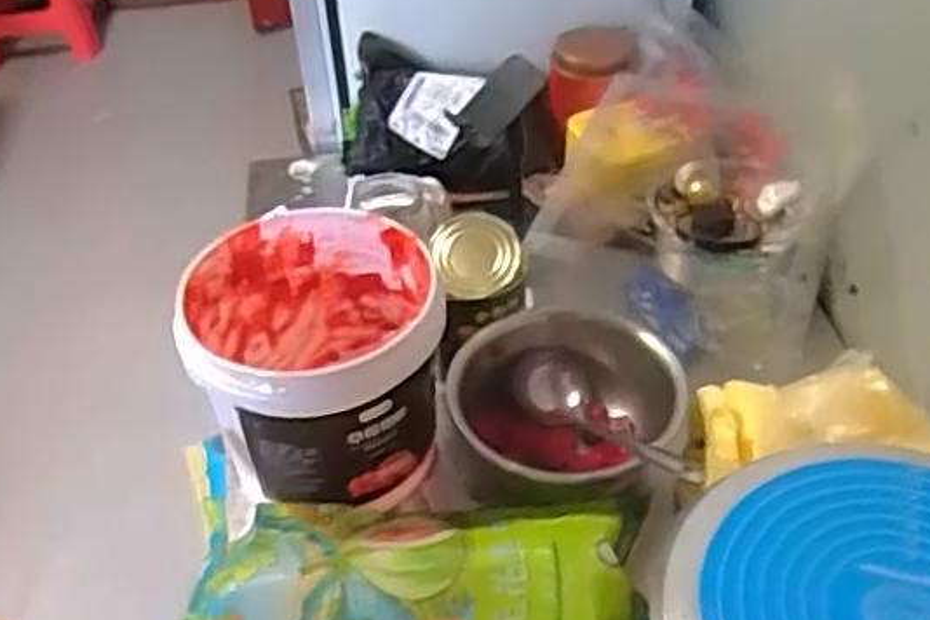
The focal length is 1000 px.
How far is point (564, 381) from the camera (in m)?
0.82
